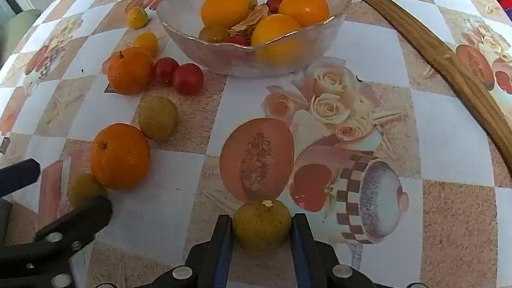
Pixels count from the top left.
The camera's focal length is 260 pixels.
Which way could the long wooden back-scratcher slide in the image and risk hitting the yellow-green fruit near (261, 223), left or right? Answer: Left.
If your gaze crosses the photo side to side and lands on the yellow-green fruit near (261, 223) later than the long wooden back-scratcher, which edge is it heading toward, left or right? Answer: Left.
